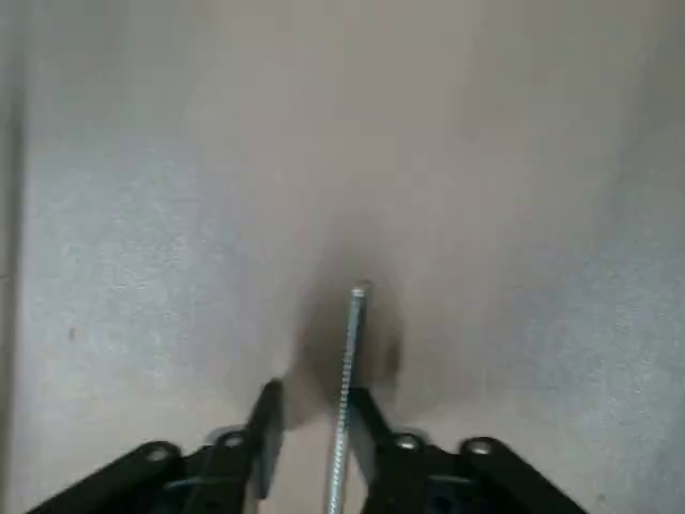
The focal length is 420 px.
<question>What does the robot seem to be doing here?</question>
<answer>It seems to be handling a thin, ridged metal rod with its gripper over a plain pale surface.</answer>
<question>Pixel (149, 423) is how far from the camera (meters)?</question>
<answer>0.161 metres.</answer>
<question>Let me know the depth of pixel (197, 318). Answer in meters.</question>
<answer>0.151 metres.</answer>
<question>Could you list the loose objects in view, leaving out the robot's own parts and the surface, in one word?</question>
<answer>Rod</answer>
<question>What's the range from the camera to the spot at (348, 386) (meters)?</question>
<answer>0.148 metres.</answer>
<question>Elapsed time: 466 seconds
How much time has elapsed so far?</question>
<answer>So far, 466 seconds have elapsed.</answer>
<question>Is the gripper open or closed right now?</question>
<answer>The gripper is partly open, with a gap between its two black fingers.</answer>
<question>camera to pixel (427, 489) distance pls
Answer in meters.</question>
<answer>0.095 metres.</answer>
